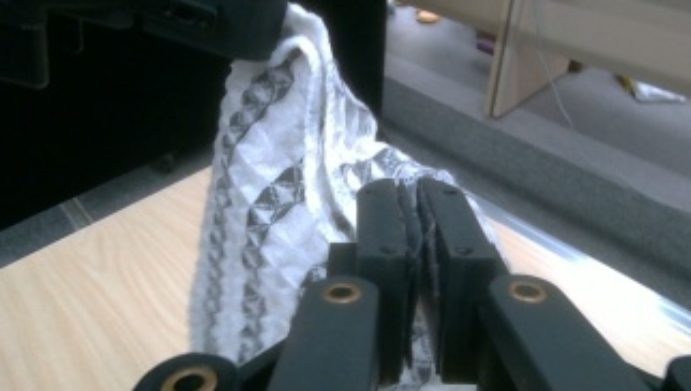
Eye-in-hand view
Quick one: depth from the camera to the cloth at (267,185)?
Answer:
5.2 inches
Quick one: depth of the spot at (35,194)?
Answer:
51.5 inches
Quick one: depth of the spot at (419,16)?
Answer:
97.6 inches
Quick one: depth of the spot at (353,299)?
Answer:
2.7 inches
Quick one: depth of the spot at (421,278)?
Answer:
3.4 inches
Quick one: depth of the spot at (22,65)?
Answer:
5.3 inches
